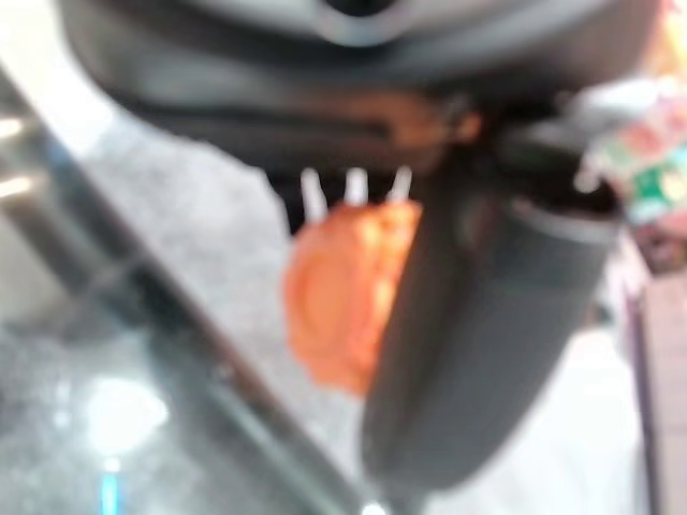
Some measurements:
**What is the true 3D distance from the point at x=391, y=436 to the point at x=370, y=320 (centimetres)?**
I get 4.5 cm.

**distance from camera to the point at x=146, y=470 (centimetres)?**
Estimated at 10.3 cm.

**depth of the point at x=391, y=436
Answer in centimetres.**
7.3 cm from the camera.

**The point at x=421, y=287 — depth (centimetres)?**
Looks like 5.9 cm.

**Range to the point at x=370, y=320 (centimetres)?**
11.3 cm or so.

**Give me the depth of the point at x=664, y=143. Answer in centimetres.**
I'd say 25.1 cm.

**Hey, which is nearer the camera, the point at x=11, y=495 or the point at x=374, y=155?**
The point at x=374, y=155 is in front.

